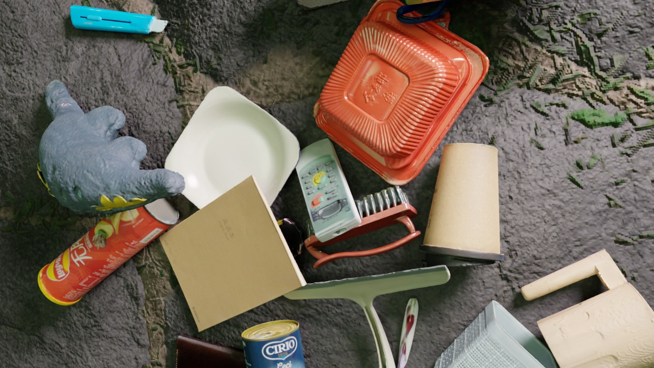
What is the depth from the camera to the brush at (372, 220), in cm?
57.9
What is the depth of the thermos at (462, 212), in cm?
53.6
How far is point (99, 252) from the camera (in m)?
0.638
